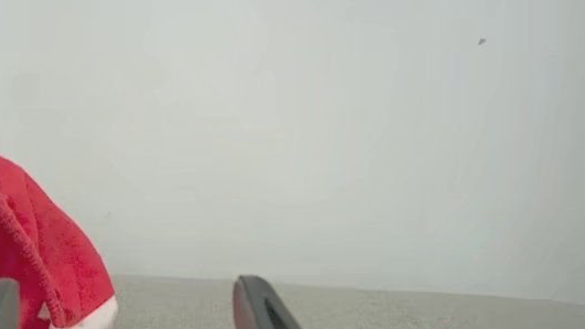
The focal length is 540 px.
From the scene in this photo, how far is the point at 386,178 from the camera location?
652 millimetres

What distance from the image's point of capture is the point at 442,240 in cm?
67.5

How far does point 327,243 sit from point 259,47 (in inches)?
9.22

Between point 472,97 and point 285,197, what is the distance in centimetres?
21.1

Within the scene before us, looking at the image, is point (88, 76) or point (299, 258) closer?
point (88, 76)

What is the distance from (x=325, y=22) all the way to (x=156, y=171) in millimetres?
233

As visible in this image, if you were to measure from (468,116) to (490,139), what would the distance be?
36 millimetres

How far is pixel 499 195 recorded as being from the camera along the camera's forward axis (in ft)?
2.20

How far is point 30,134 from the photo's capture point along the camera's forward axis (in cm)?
59.6

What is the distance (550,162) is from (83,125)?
510mm

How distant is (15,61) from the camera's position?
22.75 inches

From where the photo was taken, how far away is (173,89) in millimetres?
605

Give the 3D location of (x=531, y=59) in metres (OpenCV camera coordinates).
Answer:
(0.230, -0.098, 0.642)

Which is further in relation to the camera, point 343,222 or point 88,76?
point 343,222

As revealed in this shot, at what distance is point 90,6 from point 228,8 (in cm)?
14.5

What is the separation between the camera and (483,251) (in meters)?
0.68

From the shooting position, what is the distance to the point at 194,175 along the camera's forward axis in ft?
2.06

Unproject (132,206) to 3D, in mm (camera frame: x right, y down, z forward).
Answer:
(-187, 44, 627)

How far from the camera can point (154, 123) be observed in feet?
2.00

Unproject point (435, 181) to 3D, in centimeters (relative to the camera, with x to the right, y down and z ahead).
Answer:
(15.2, 2.1, 65.9)
